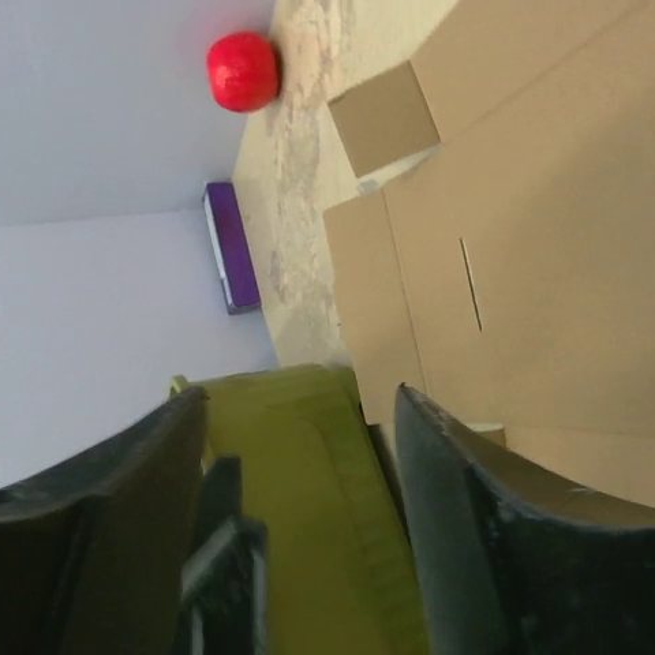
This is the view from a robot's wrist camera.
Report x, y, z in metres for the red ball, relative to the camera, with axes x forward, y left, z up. (0.520, 0.059, 0.268)
